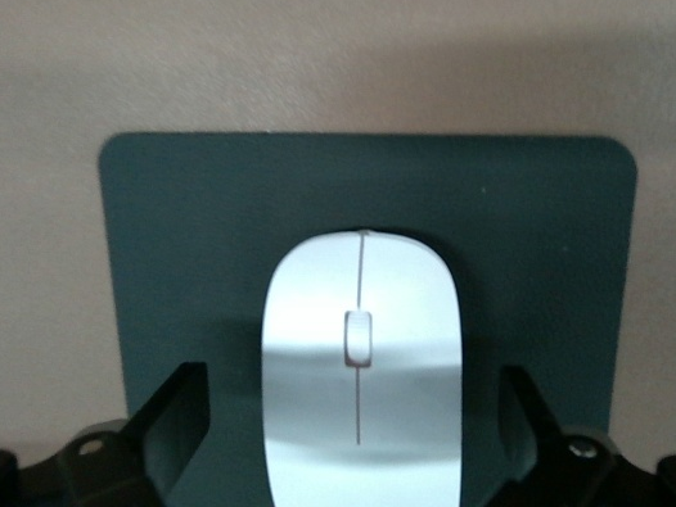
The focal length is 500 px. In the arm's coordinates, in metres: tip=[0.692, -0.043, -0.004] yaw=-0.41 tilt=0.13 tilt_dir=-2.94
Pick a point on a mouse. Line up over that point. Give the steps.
Mouse: at (361, 349)
Where the gripper would land: (353, 392)
Offset right in the image ≈ 0.007 m
Offset up in the image ≈ 0.025 m
Image right, in the arm's axes = (cos(yaw), sin(yaw)) = (cos(-0.41), sin(-0.41)) = (0.917, -0.399)
Image up, in the arm's axes = (-sin(yaw), cos(yaw)) = (0.399, 0.917)
Move = offset right × image right + offset up × image up = 0.007 × (0.917, -0.399) + 0.025 × (0.399, 0.917) = (0.016, 0.020) m
New position = tip + move = (0.692, -0.043) + (0.016, 0.020) = (0.708, -0.023) m
Length of the move = √(0.016² + 0.020²) = 0.026 m
Lined up before the move (within 0.02 m)? 0.026 ≥ 0.02, so no
